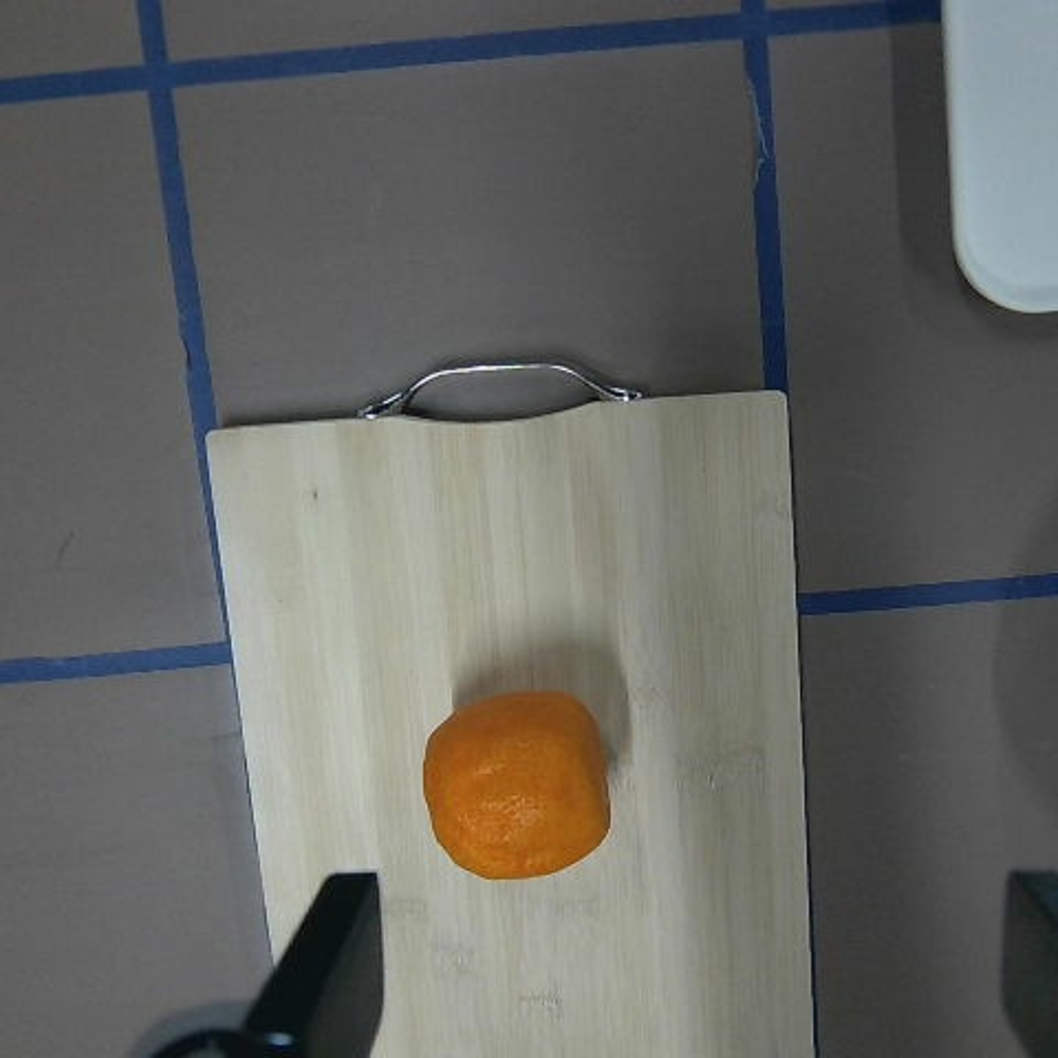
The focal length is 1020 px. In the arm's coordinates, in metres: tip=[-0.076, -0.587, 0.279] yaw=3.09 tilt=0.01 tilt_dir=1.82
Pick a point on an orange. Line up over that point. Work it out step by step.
Orange: at (519, 785)
Where the gripper would land: (636, 586)
Gap right in the picture ≈ -0.047 m
Gap up in the picture ≈ -0.061 m
Picture right, in the arm's axes = (cos(yaw), sin(yaw)) = (cos(3.09), sin(3.09)) = (-0.999, 0.052)
Picture up, in the arm's axes = (-sin(yaw), cos(yaw)) = (-0.052, -0.999)
Move = gap right · picture right + gap up · picture up = -0.047 · (-0.999, 0.052) + (-0.061) · (-0.052, -0.999) = (0.050, 0.058) m
New position = tip + move = (-0.076, -0.587) + (0.050, 0.058) = (-0.026, -0.529) m
Distance to move = √(0.050² + 0.058²) = 0.077 m
Already lined up (within 0.02 m)? 0.077 ≥ 0.02, so no
